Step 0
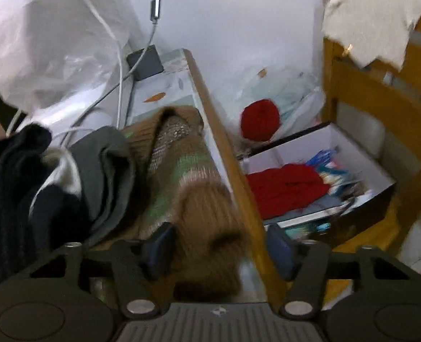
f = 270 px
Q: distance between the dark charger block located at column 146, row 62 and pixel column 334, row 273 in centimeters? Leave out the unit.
43.2
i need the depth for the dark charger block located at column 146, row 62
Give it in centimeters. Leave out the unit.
42.1
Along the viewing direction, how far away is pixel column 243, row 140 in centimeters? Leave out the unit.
55.1
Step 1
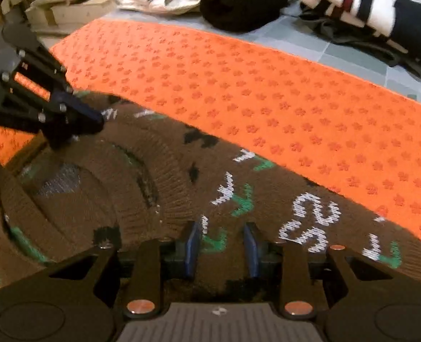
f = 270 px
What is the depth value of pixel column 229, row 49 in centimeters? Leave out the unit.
34.4
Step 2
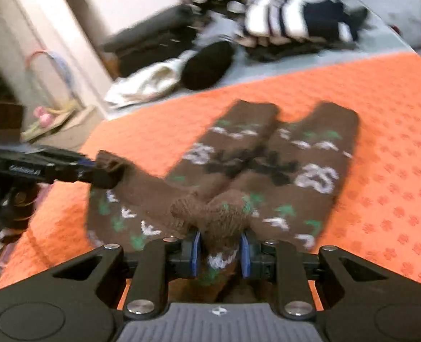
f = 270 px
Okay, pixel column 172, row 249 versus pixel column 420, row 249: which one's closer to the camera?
pixel column 172, row 249
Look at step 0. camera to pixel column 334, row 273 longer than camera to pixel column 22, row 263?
no
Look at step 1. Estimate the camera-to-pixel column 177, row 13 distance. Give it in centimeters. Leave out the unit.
43.4
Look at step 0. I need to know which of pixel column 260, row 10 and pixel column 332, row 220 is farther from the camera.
pixel column 260, row 10
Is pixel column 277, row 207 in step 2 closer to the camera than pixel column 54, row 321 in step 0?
no
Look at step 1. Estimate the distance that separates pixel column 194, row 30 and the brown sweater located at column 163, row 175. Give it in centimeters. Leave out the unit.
30.6
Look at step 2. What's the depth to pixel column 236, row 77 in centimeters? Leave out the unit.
55.9
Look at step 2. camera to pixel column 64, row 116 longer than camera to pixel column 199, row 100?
yes
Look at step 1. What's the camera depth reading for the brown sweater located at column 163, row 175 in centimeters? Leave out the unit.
19.3
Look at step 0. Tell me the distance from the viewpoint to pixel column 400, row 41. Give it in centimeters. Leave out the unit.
37.2
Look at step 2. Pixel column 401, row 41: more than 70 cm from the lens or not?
no
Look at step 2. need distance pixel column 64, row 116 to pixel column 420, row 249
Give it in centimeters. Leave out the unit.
331.4
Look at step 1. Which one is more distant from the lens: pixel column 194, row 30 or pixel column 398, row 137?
pixel column 194, row 30
